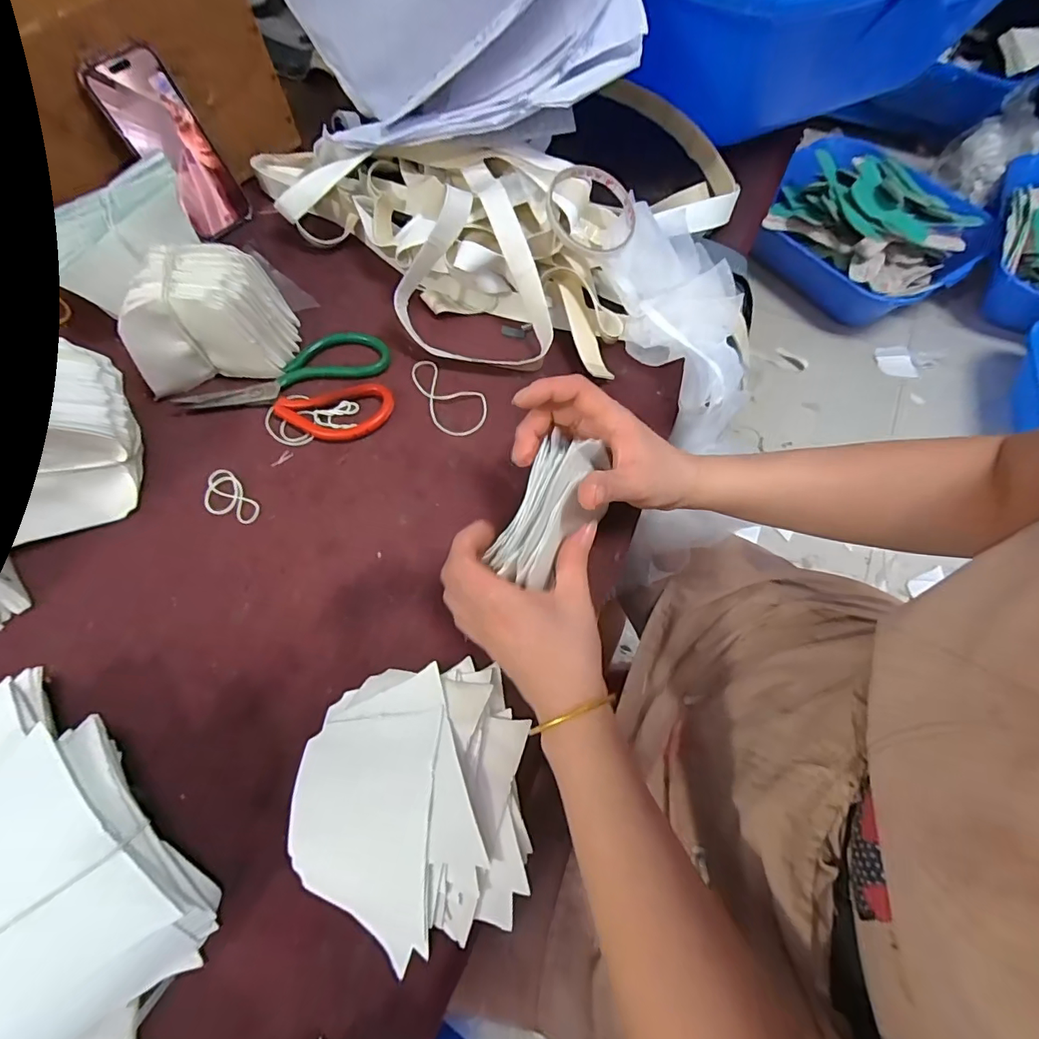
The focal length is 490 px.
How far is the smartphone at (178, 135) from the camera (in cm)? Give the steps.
Edge pixels: (105, 55), (229, 232)
Actual size across the line of sight ≈ 21.2 cm
Apparent size = √((229 − 105)² + (232 − 55)²) = 216 px
Distance from the camera = focal length × actual size / apparent size = 490 × 21.2 / 216 = 48.1 cm
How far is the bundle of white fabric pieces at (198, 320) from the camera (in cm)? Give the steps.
Edge pixels: (117, 320), (299, 320)
Actual size across the line of sight ≈ 15.9 cm
Apparent size = 299 − 117 = 182 px
Distance from the camera = focal length × actual size / apparent size = 490 × 15.9 / 182 = 42.8 cm
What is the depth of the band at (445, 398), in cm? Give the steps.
Edge pixels: (410, 371), (486, 420)
Actual size across the line of sight ≈ 8.3 cm
Apparent size = √((486 − 410)² + (420 − 371)²) = 90 px
Distance from the camera = focal length × actual size / apparent size = 490 × 8.3 / 90 = 45.2 cm
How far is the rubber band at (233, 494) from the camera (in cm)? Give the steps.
Edge pixels: (204, 492), (261, 510)
Actual size across the line of sight ≈ 4.9 cm
Apparent size = √((261 − 204)² + (510 − 492)²) = 60 px
Distance from the camera = focal length × actual size / apparent size = 490 × 4.9 / 60 = 40.0 cm
